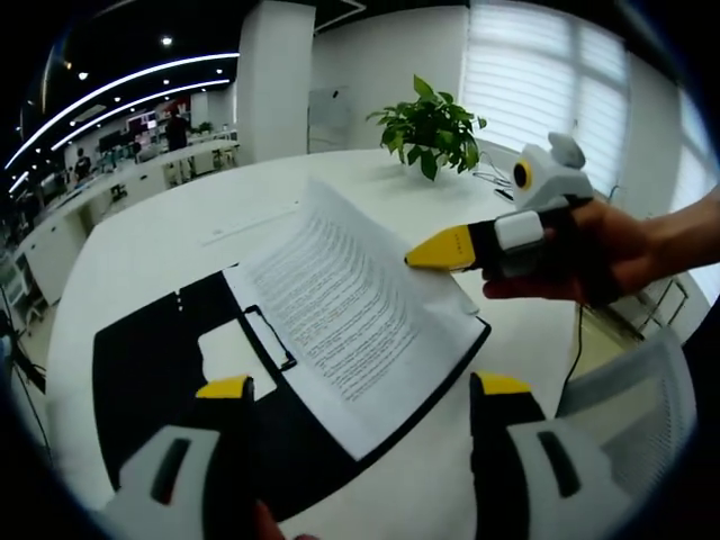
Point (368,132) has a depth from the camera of 2619 millimeters.
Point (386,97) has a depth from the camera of 2218 millimeters.
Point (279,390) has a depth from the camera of 185 millimeters.
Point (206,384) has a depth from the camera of 177 millimeters.
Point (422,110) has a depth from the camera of 637 millimeters.
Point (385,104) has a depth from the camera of 2275 millimeters.
